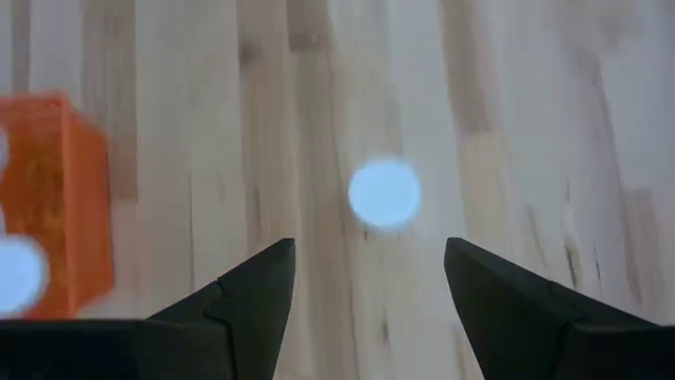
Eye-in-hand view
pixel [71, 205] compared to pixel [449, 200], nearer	pixel [71, 205]
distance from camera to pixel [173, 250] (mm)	270
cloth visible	N
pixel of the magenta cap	not in frame
